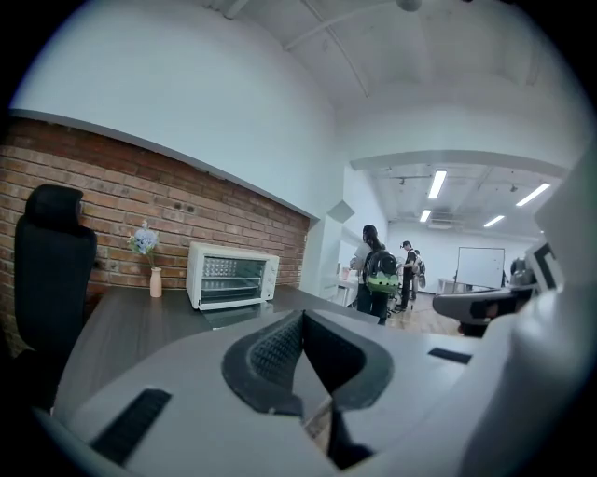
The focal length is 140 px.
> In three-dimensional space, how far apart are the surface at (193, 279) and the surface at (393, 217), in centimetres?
603.1 centimetres
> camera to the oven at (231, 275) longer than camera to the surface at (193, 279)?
yes
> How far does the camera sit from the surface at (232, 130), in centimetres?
63.1 centimetres
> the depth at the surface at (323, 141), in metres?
1.325 metres
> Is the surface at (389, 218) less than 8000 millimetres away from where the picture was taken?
yes
